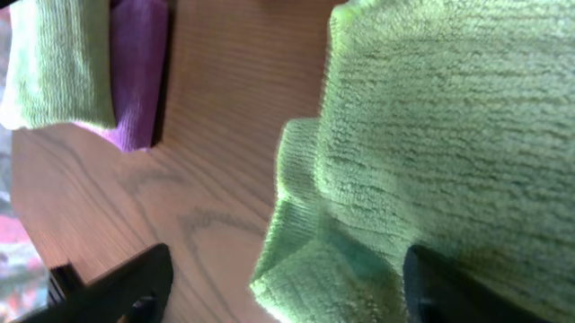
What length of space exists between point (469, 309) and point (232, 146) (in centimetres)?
15.0

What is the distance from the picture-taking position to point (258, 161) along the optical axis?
0.576ft

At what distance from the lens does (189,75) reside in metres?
0.215

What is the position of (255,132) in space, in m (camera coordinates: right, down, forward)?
(-0.018, -0.017, 0.176)

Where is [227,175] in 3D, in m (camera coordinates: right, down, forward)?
(-0.038, 0.010, 0.192)

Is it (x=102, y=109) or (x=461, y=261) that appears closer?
(x=461, y=261)

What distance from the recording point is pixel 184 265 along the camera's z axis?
22.5 cm

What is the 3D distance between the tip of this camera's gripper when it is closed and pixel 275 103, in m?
0.098

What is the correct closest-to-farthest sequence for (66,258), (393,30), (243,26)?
(393,30) < (243,26) < (66,258)

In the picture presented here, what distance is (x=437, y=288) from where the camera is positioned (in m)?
0.080

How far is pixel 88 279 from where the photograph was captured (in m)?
0.351

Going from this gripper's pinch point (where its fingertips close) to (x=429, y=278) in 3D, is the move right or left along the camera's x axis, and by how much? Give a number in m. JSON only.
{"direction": "right", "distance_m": 0.042}

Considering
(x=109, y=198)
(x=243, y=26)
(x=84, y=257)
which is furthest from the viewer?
(x=84, y=257)

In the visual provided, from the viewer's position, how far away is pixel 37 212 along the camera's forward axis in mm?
481

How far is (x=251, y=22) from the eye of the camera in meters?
0.176

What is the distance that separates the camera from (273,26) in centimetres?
16.5

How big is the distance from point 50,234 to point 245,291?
418 millimetres

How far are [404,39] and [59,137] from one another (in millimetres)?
464

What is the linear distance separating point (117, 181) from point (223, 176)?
16.2 cm

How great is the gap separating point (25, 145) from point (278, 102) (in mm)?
581

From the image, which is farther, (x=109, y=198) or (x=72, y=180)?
(x=72, y=180)

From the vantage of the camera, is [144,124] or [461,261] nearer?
[461,261]

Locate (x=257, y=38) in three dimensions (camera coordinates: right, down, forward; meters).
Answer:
(-0.016, -0.073, 0.173)

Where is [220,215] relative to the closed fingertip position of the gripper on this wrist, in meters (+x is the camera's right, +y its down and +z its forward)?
(-0.043, 0.003, 0.103)

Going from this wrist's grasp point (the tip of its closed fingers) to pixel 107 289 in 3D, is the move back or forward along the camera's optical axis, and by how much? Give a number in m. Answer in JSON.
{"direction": "back", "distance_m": 0.026}

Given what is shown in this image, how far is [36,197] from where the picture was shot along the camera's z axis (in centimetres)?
48.2

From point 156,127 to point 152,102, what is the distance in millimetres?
24
